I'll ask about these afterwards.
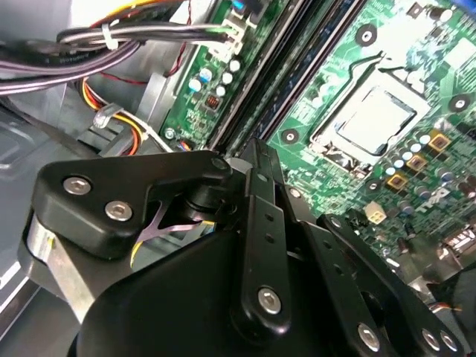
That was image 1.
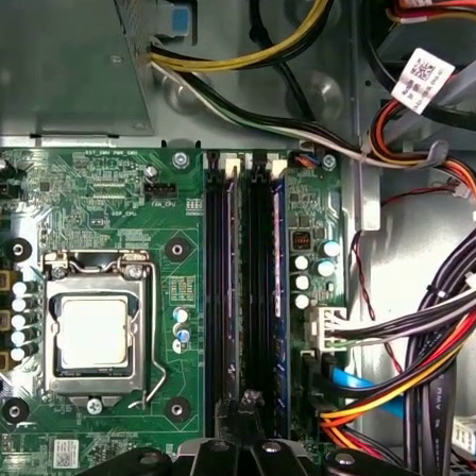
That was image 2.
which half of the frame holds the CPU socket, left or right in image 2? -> Left.
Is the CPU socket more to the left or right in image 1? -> Right.
